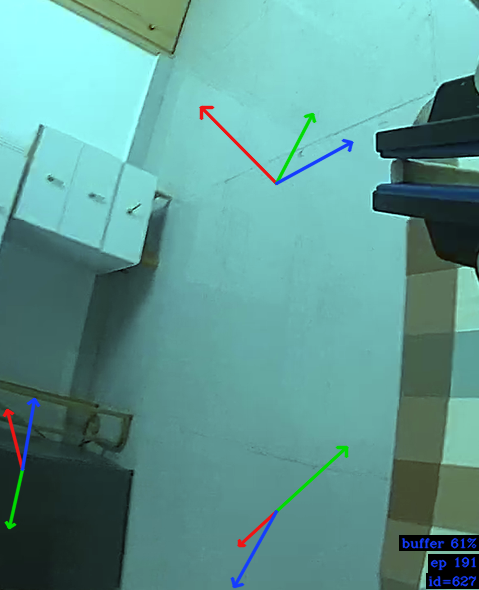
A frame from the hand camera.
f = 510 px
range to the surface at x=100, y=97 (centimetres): 212.4
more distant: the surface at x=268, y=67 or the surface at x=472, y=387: surface at x=268, y=67
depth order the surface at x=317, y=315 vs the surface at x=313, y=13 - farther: surface at x=313, y=13
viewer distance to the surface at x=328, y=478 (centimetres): 94.3
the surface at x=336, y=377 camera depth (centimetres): 100.0
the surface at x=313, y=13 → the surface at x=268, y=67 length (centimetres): 23.6
